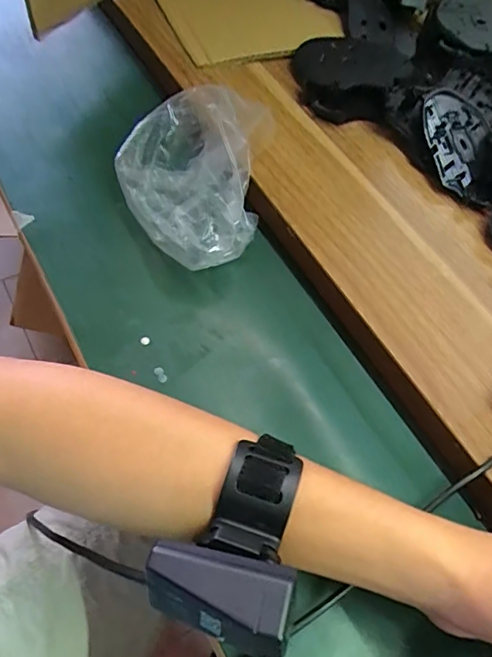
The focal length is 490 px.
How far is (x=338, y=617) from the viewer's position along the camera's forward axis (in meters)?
0.27

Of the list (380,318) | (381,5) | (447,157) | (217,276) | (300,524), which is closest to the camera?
(300,524)

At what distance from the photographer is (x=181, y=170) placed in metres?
0.40

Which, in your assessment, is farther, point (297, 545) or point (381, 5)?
point (381, 5)

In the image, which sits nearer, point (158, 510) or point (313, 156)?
point (158, 510)

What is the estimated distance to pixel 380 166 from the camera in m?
0.44

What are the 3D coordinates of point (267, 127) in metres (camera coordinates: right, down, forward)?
(0.020, -0.185, 0.450)

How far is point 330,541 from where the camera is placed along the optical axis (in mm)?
237

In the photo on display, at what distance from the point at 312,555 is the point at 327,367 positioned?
15.9cm

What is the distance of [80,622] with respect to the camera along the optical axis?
39.0 cm

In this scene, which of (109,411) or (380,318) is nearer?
(109,411)

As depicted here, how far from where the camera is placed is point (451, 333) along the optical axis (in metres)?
0.35

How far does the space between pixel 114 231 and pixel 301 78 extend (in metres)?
0.26

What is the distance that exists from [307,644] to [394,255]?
0.895 ft

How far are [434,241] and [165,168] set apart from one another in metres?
0.23

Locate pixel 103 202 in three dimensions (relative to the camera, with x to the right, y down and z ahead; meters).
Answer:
(-0.119, -0.105, 0.407)

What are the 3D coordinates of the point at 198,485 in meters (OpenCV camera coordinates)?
(-0.023, 0.077, 0.240)

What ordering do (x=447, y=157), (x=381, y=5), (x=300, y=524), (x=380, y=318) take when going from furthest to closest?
1. (x=381, y=5)
2. (x=447, y=157)
3. (x=380, y=318)
4. (x=300, y=524)

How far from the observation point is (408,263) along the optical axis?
1.257 ft

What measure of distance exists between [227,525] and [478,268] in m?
0.29

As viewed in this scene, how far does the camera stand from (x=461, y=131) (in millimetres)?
444

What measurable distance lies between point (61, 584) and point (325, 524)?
0.862ft

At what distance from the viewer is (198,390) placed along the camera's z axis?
1.108 ft
